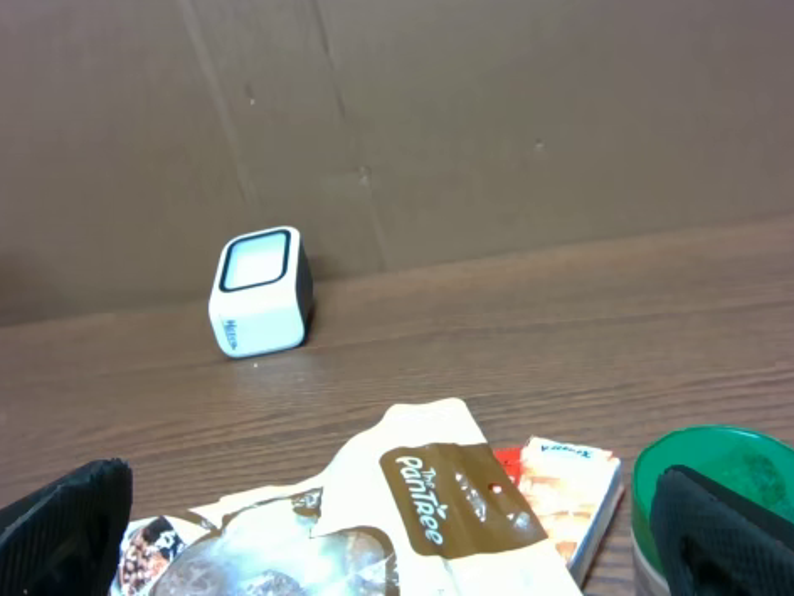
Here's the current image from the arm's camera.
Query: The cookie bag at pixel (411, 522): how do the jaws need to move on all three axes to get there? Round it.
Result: right: 0.01m / down: 0.12m / forward: 0.11m
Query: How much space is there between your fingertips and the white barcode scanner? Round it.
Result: 0.44m
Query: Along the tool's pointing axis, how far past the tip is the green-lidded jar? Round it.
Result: 0.09m
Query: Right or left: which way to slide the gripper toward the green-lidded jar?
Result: right
